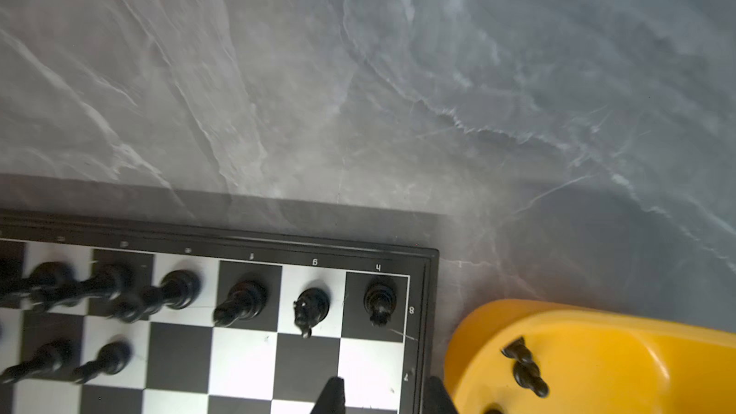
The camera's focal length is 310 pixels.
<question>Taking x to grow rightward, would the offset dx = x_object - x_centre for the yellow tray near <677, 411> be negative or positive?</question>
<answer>Positive</answer>
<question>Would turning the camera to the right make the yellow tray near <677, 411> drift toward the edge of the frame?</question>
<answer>No</answer>
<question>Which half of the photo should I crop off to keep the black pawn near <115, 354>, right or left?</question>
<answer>Right</answer>
